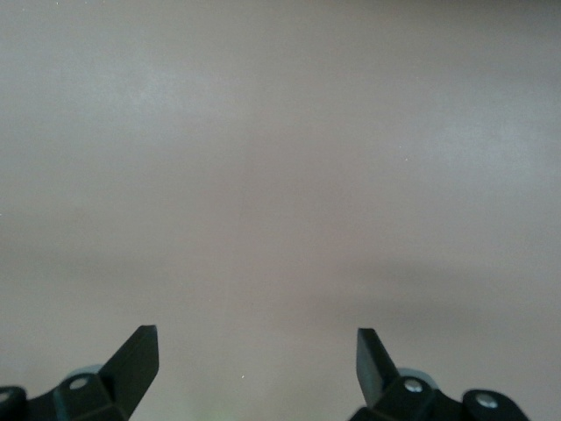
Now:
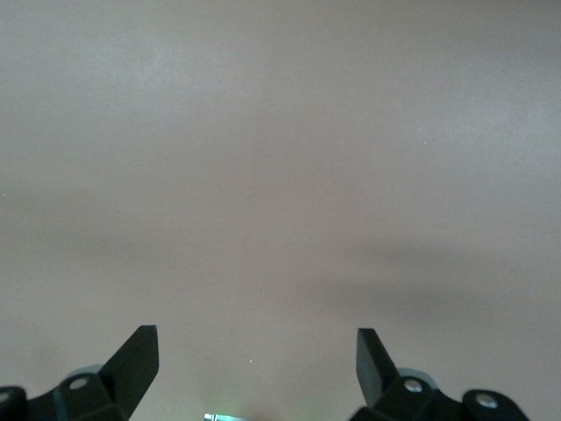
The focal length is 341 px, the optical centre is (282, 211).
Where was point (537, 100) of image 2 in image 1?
[510, 119]
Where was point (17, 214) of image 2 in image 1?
[12, 233]
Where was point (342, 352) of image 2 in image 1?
[333, 365]
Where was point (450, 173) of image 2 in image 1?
[432, 188]
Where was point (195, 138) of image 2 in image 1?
[187, 158]
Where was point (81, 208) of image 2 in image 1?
[76, 226]
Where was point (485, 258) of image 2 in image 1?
[468, 269]
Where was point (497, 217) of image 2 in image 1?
[478, 230]
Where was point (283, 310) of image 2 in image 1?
[274, 324]
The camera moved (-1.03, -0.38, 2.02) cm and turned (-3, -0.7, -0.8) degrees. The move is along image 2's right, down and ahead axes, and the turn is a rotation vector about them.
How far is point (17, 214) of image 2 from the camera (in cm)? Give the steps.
Match in image 1: (12, 233)
Lens distortion: small
Corrected for the turn = (12, 233) rotated by (3, 0.7, 0.8) degrees = (19, 211)
Parallax in y = 211 - 214 = -3 px, too small to triangulate
Estimated depth ~ 57.8 cm
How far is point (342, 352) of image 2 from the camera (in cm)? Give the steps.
Match in image 1: (333, 365)
Lens distortion: small
Corrected for the turn = (333, 365) rotated by (3, 0.7, 0.8) degrees = (334, 345)
Parallax in x = 334 - 342 = -8 px, too small to triangulate
Estimated depth ~ 60.9 cm
